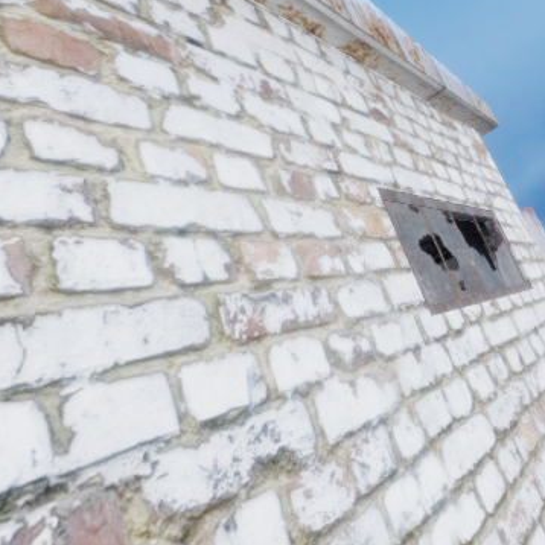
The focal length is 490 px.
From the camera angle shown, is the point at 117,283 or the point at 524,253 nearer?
the point at 117,283

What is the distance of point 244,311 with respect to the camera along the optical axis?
7.19 feet

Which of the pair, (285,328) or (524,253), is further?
(524,253)

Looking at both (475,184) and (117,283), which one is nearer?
(117,283)

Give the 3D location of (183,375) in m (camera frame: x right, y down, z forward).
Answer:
(-0.30, 0.35, 1.88)

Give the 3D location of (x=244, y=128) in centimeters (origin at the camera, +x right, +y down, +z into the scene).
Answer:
(-15, -83, 275)

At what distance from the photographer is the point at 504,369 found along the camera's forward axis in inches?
153

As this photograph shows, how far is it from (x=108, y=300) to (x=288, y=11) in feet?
9.78

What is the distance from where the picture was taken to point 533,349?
458 cm

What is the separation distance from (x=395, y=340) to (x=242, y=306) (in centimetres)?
115

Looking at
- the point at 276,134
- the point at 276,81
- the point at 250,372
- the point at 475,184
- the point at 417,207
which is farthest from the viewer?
the point at 475,184

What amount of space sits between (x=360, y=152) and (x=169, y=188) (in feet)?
6.45

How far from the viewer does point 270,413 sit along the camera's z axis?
6.79 ft

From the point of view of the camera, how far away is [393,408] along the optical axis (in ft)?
8.66

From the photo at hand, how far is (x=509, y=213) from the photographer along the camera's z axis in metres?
6.25

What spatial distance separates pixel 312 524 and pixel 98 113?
6.02 ft

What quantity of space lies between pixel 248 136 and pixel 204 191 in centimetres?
60

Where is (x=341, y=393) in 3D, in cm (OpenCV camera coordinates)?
(35, 56, 241)

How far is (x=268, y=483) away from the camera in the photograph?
194 cm

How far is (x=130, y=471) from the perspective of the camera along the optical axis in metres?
1.63

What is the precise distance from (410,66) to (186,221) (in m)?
3.86

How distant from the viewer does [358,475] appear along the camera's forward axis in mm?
2265

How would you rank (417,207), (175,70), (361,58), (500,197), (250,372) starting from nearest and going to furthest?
(250,372) < (175,70) < (417,207) < (361,58) < (500,197)
